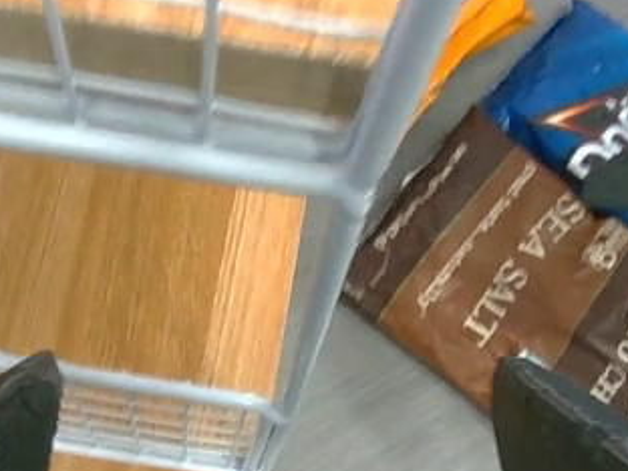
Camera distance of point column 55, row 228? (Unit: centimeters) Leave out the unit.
23.8
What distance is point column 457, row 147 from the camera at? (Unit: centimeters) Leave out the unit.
52.0
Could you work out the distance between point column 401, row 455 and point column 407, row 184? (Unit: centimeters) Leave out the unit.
17.4
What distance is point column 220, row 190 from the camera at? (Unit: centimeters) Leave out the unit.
24.9
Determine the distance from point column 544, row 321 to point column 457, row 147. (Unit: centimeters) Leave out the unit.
12.5
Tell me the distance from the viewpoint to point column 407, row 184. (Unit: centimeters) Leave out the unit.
52.1
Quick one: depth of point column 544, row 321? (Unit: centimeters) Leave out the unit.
47.6
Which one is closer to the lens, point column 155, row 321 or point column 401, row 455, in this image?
point column 155, row 321
